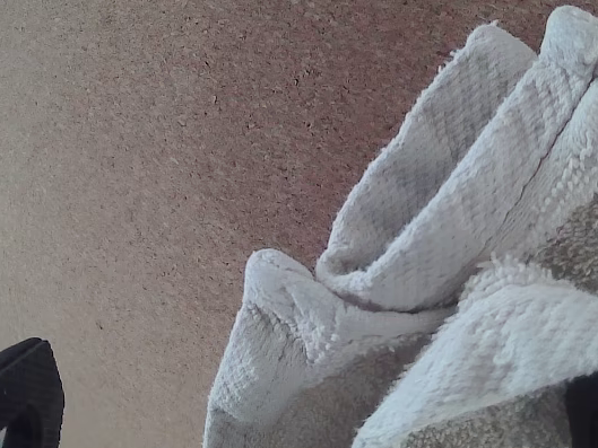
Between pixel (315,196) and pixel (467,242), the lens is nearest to pixel (467,242).
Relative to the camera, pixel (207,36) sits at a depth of 0.16 m.
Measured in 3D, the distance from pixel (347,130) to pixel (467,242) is 0.06 m.
